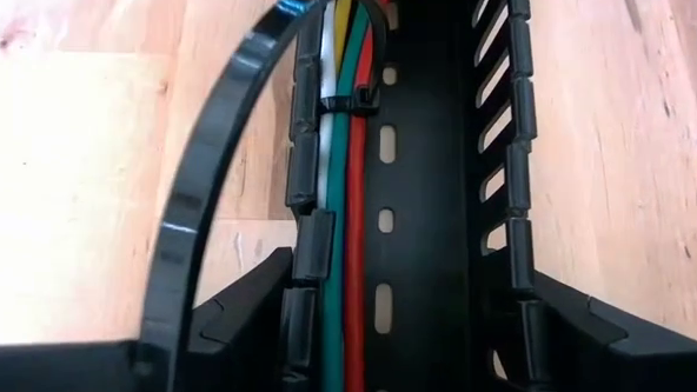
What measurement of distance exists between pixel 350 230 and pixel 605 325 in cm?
5.6

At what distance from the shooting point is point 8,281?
0.341 feet

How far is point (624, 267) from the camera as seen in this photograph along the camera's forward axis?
0.11 metres

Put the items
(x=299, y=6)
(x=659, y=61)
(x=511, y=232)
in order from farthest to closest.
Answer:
1. (x=659, y=61)
2. (x=511, y=232)
3. (x=299, y=6)

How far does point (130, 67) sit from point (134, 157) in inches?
1.28

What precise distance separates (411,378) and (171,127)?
0.333 ft

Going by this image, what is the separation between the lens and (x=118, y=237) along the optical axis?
108 mm

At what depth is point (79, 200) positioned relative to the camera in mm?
111

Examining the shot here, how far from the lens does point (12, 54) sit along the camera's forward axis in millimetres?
126

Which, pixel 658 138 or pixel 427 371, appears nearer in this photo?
pixel 427 371

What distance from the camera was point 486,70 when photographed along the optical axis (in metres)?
0.11

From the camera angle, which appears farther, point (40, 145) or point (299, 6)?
point (40, 145)

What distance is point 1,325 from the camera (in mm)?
100

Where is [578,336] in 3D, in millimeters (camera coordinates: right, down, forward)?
(38, 23, 62)

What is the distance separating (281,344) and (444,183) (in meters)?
0.07

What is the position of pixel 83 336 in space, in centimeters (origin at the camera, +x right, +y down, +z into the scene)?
(-7.0, 3.7, 10.0)

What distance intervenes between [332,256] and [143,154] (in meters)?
0.07

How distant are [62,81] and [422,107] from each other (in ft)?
0.38

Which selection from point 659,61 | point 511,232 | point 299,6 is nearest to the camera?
point 299,6

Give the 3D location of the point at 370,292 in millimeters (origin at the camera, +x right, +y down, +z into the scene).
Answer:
(6, 26, 104)

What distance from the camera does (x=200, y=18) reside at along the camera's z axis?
13.2 centimetres

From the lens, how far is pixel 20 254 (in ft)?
0.35

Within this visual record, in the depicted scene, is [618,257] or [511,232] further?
[618,257]
